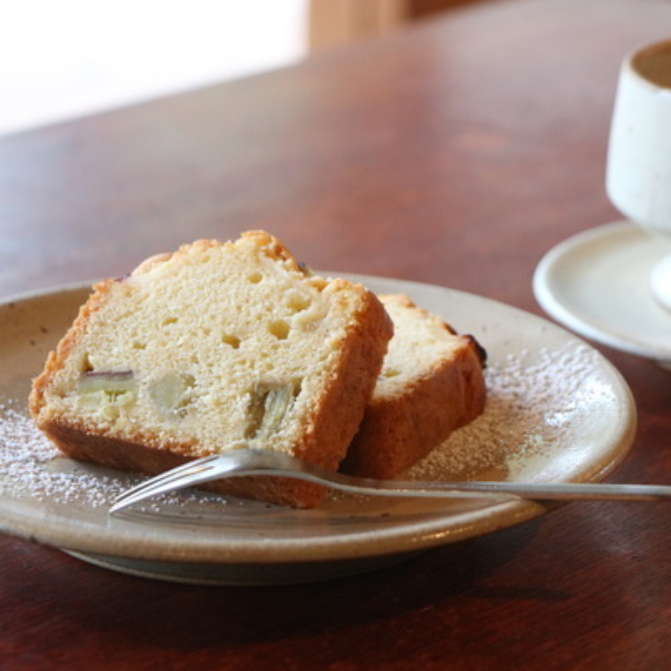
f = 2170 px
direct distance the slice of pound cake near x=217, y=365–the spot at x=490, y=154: 32.2cm
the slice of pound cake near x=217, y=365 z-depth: 51.8cm
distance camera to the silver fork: 50.3cm
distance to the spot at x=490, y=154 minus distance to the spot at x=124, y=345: 29.8cm
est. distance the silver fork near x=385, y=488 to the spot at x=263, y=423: 3.2cm
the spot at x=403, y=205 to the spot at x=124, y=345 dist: 24.3cm
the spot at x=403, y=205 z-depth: 76.1cm
